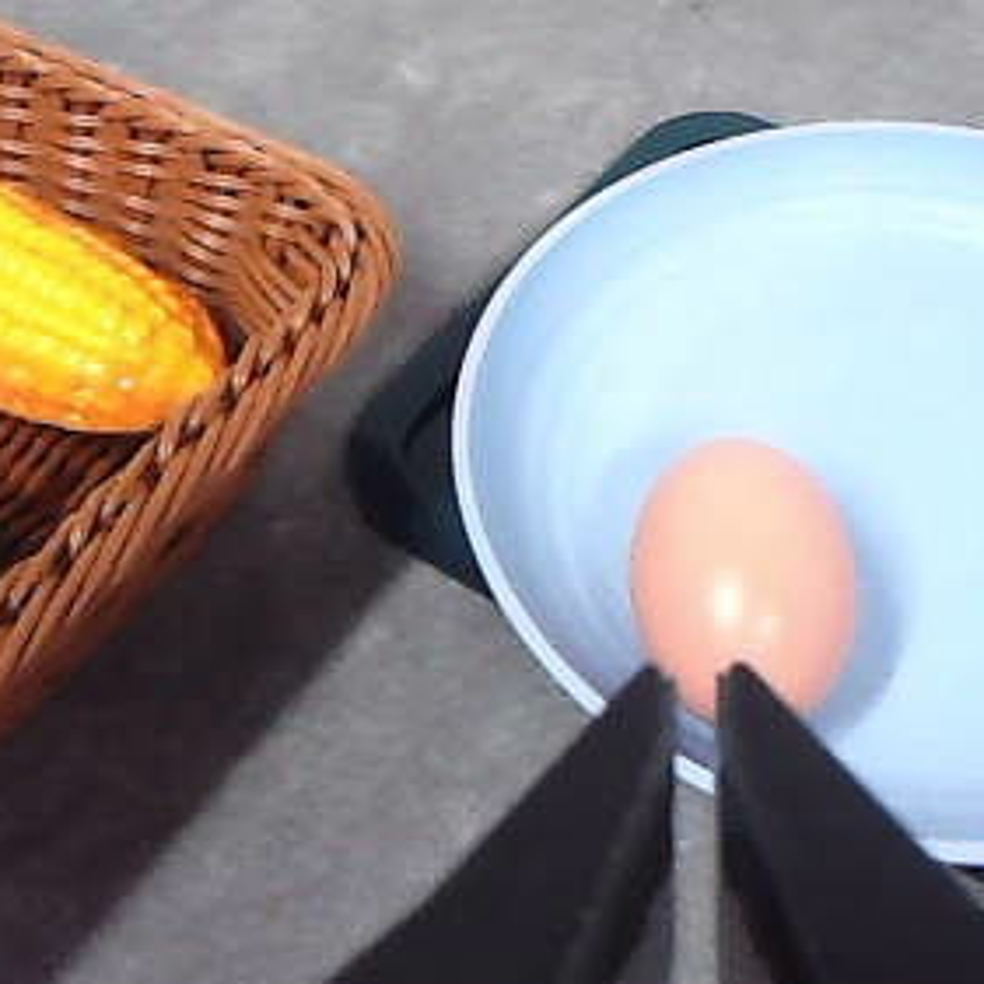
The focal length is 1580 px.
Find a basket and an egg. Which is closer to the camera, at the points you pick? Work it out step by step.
Basket: at (264, 229), depth ≈ 34.2 cm
Egg: at (740, 579), depth ≈ 28.5 cm
Compare the depths: 28.5 < 34.2
Answer: egg
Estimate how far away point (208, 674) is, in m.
0.321
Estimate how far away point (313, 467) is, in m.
0.358
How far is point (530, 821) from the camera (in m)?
0.096
